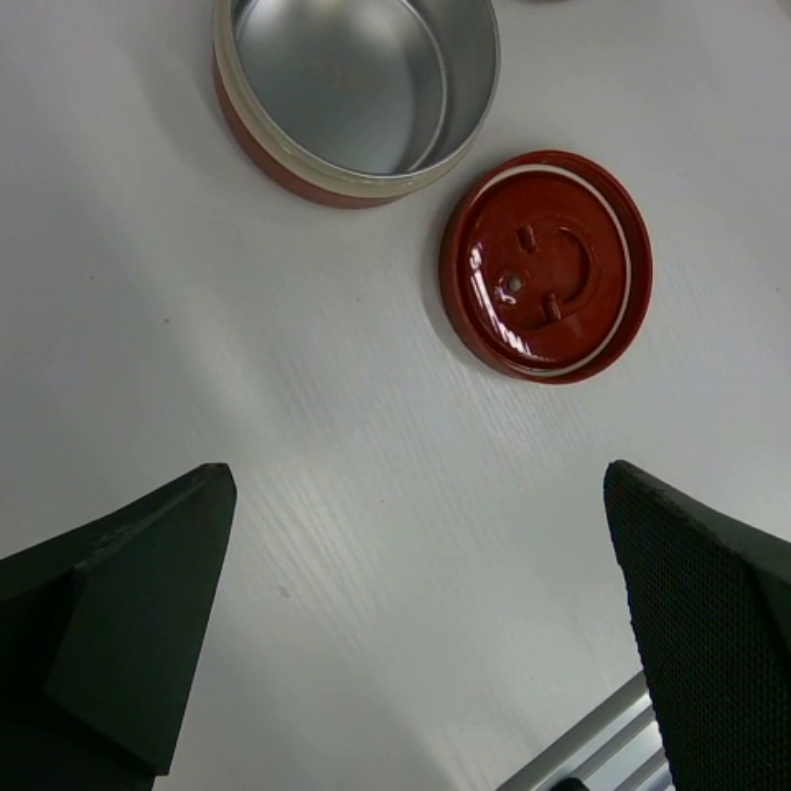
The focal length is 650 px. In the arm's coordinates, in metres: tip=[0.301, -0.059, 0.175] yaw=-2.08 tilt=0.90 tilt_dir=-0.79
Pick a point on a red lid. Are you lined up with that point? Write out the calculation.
Red lid: at (544, 248)
Going straight down, the gripper lands at: (304, 431)
Error right in the picture: about 0.124 m
Error up in the picture: about 0.091 m
Picture right, in the arm's axes = (cos(yaw), sin(yaw)) = (cos(-2.08), sin(-2.08)) = (-0.487, -0.873)
Picture up, in the arm's axes = (-sin(yaw), cos(yaw)) = (0.873, -0.487)
Move = error right * picture right + error up * picture up = 0.124 * (-0.487, -0.873) + 0.091 * (0.873, -0.487) = (0.019, -0.153) m
Target = tip + move = (0.301, -0.059) + (0.019, -0.153) = (0.320, -0.212) m
Length of the move = sqrt(0.019^2 + (-0.153)^2) = 0.154 m
Lined up (within 0.02 m)? 0.154 >= 0.02, so no
